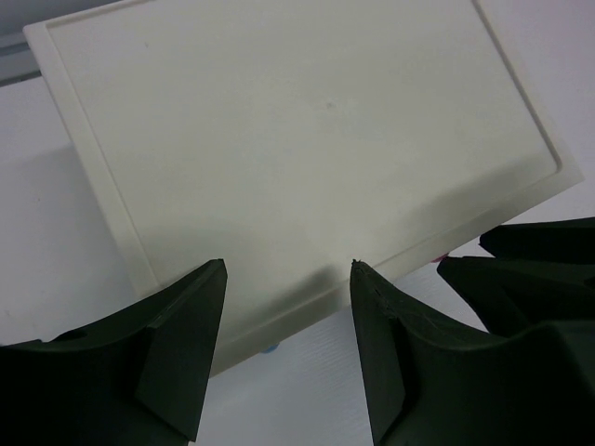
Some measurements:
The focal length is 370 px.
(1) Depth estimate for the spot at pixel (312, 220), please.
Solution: Around 165 mm
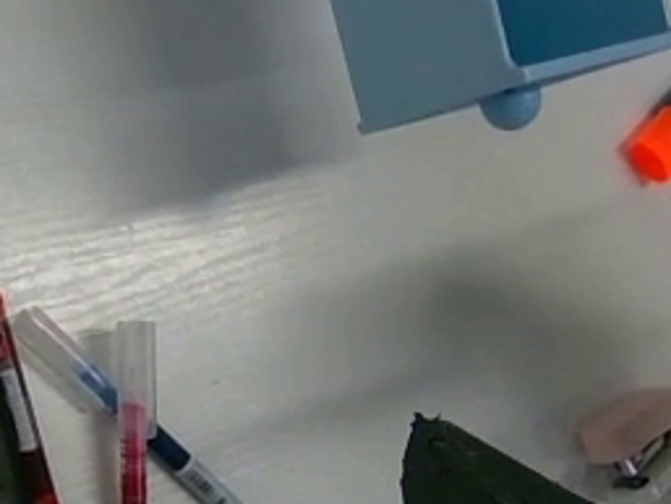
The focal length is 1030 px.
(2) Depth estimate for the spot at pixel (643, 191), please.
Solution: Around 556 mm
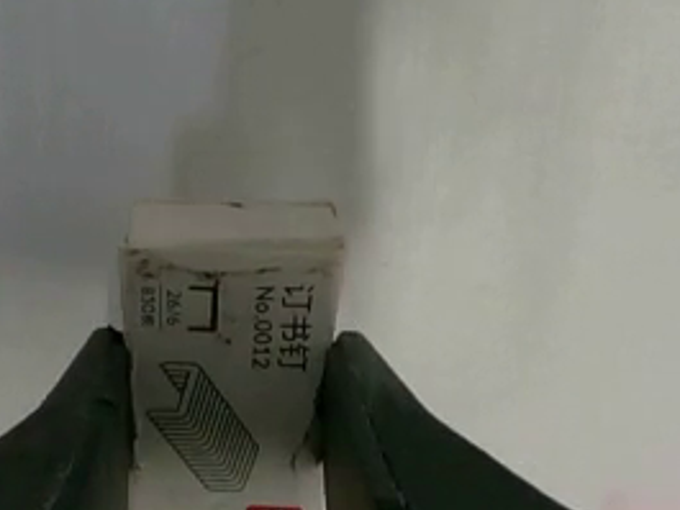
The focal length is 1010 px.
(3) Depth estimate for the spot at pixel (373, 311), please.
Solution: Around 174 mm
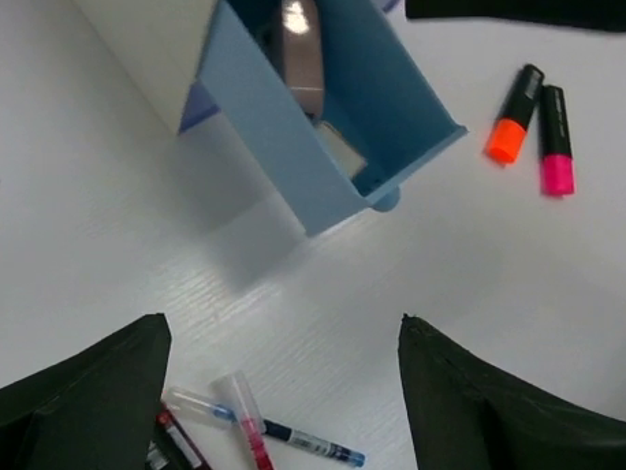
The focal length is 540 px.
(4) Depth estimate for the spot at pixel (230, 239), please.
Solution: Around 375 mm
